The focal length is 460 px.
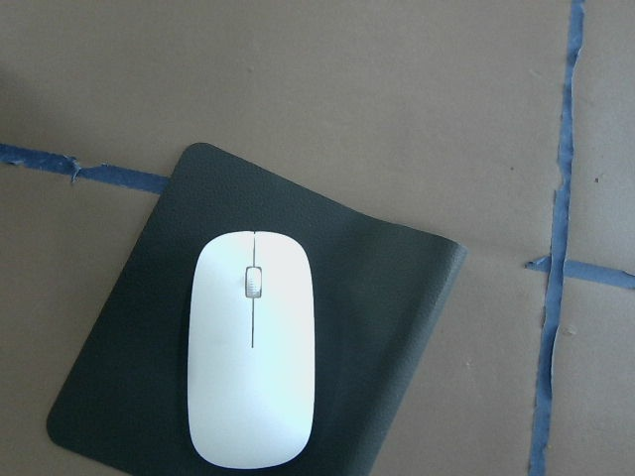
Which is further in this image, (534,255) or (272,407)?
(534,255)

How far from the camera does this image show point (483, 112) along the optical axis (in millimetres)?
276

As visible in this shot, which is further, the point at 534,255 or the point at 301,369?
the point at 534,255

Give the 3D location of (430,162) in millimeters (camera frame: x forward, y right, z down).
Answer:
(265, 64, -45)

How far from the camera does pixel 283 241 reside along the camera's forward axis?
22.9cm

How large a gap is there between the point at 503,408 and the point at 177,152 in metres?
0.22

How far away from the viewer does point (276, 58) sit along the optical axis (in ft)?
0.86

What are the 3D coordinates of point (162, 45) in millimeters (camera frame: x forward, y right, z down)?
(253, -85, -107)

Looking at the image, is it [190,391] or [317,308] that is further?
[317,308]

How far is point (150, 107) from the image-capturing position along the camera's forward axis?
246 millimetres

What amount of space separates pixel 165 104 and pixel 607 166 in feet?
0.86

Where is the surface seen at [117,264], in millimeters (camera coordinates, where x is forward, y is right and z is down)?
(231, -100, 12)

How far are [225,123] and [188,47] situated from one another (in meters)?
0.05

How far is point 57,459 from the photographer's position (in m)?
0.21

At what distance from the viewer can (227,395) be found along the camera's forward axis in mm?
211

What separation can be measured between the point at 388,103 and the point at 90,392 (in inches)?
8.57

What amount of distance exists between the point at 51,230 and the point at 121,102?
76 millimetres

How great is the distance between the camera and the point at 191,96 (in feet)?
0.82

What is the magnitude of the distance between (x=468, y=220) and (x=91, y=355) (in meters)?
0.21

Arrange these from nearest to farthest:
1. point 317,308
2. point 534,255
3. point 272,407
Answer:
1. point 272,407
2. point 317,308
3. point 534,255

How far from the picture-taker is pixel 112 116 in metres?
0.24

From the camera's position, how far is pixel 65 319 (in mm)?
224

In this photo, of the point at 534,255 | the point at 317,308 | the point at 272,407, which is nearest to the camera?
the point at 272,407
